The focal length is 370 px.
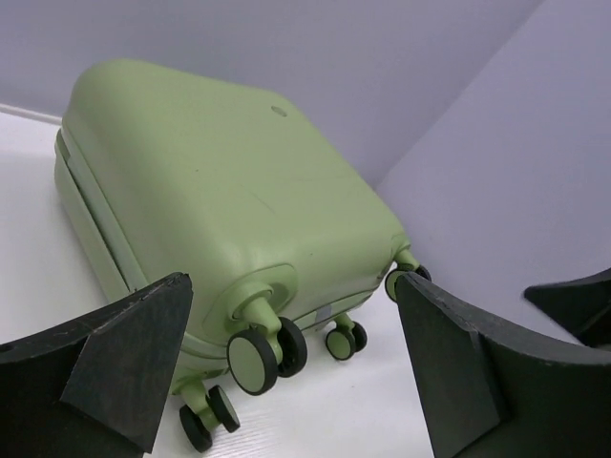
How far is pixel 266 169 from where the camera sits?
17.47 inches

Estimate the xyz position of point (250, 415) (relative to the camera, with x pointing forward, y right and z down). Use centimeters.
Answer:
(48.1, -7.5, 23.5)

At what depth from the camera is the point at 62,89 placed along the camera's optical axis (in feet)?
2.109

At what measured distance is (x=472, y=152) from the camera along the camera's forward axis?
0.950 metres

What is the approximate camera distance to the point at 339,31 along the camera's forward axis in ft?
2.427

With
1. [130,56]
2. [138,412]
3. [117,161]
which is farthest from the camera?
[130,56]

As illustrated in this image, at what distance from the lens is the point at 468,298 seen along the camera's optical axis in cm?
92.4

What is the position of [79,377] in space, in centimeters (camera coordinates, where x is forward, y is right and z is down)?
(7.7, -4.8, 3.0)

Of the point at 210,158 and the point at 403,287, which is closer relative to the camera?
the point at 403,287

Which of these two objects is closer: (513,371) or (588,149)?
(513,371)

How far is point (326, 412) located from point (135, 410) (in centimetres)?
50.0

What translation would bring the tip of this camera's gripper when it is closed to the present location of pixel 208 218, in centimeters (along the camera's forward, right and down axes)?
(19.2, -8.5, -3.0)

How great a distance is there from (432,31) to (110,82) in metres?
0.689

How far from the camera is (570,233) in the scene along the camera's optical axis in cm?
76.7

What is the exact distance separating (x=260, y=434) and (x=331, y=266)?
24.4cm

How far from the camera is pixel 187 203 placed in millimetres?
348

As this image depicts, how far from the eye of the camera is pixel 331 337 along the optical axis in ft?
2.026

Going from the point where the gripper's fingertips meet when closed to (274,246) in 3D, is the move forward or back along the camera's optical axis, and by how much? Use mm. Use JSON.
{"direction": "forward", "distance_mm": 208}

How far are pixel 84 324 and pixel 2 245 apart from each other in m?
0.473

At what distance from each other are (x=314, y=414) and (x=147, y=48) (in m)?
0.657

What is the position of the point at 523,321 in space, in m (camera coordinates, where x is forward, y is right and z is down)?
(0.822, 0.478, 0.193)

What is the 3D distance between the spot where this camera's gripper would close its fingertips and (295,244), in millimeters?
228

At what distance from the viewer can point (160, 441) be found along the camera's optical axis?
405 mm

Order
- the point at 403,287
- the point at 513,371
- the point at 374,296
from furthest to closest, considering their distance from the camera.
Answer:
the point at 374,296, the point at 403,287, the point at 513,371

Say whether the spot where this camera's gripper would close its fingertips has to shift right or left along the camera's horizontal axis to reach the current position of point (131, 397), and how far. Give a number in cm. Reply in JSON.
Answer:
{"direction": "left", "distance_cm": 4.1}

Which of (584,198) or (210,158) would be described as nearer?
(210,158)

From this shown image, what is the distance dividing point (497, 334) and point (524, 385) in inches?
0.82
